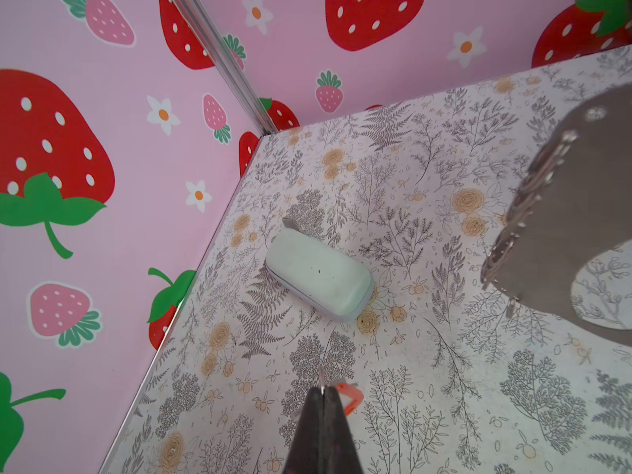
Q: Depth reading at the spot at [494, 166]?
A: 366 millimetres
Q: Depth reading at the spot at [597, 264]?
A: 257 millimetres
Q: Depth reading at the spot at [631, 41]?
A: 420 millimetres
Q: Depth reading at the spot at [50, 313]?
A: 371 millimetres
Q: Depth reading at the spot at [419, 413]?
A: 256 millimetres
